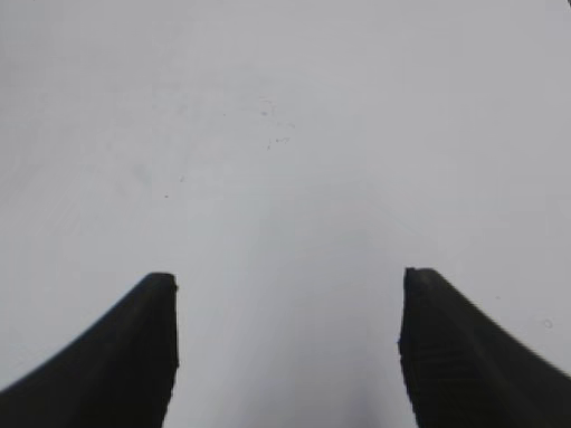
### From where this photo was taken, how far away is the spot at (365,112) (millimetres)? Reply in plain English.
The spot at (365,112) sits about 476mm away.

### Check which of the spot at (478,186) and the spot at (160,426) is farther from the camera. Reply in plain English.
The spot at (478,186) is further.

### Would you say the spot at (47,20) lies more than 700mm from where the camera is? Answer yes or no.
no

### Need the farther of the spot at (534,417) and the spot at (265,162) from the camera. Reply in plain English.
The spot at (265,162).

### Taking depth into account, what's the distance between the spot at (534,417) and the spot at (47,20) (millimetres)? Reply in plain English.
They're about 555mm apart.

